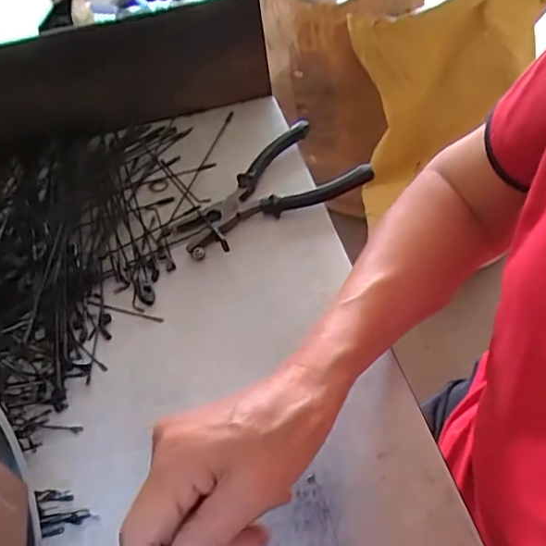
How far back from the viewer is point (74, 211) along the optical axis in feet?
1.65

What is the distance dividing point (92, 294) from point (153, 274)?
0.165ft

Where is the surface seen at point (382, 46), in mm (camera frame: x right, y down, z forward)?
(201, -416, 1032)

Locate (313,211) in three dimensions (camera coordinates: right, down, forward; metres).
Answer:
(0.035, -0.053, 0.485)

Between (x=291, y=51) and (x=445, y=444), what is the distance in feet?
3.22

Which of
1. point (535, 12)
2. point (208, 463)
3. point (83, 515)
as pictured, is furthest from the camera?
point (535, 12)

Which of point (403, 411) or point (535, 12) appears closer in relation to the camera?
point (403, 411)

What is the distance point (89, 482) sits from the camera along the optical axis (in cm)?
35.4

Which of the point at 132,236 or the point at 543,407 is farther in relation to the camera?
the point at 132,236

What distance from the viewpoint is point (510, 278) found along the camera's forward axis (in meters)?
0.30

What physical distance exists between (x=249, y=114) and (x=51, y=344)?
0.32m

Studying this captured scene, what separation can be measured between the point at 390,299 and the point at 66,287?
0.25 metres

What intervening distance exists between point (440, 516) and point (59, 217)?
0.39 meters

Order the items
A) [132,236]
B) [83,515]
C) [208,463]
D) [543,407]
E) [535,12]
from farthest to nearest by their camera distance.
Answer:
[535,12]
[132,236]
[83,515]
[543,407]
[208,463]

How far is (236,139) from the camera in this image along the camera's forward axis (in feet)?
1.91

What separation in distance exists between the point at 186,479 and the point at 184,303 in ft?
0.68

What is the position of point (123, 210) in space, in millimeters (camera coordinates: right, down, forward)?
(-133, -56, 501)

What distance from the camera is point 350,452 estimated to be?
34.7 cm

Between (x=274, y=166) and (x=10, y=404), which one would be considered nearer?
(x=10, y=404)

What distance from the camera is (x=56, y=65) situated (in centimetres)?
53.3

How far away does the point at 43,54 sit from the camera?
512 mm

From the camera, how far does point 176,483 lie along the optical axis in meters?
0.25

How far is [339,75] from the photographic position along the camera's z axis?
48.59 inches
